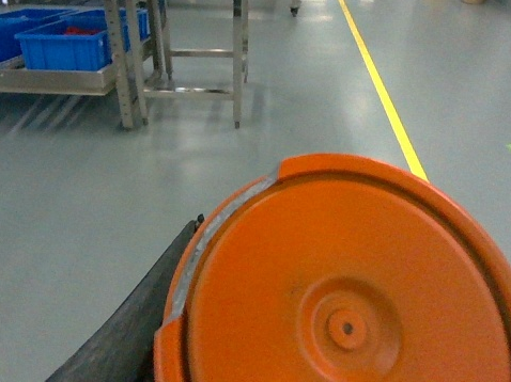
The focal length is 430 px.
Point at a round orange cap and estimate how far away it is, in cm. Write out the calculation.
Pixel: (357, 286)
Endpoints: (176, 267), (510, 267)
Apparent span = 510 − 176 = 334 px
Actual span ≈ 5.5 cm
Depth = focal length × actual span ÷ apparent span = 430 × 5.5 ÷ 334 = 7.1 cm
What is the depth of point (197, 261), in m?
0.08
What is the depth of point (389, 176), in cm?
7.1
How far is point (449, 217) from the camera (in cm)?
7.0
